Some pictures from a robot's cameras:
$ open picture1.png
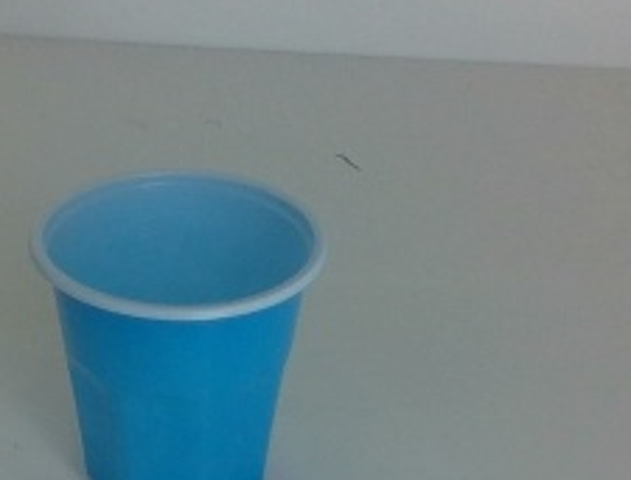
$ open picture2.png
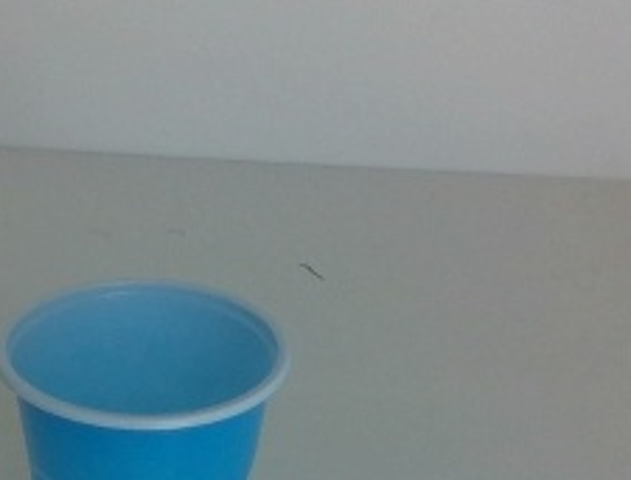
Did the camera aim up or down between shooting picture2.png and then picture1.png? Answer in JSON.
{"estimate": "down"}

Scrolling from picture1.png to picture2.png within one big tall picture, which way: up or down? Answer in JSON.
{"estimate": "up"}

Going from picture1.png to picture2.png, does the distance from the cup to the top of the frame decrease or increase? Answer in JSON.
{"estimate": "increase"}

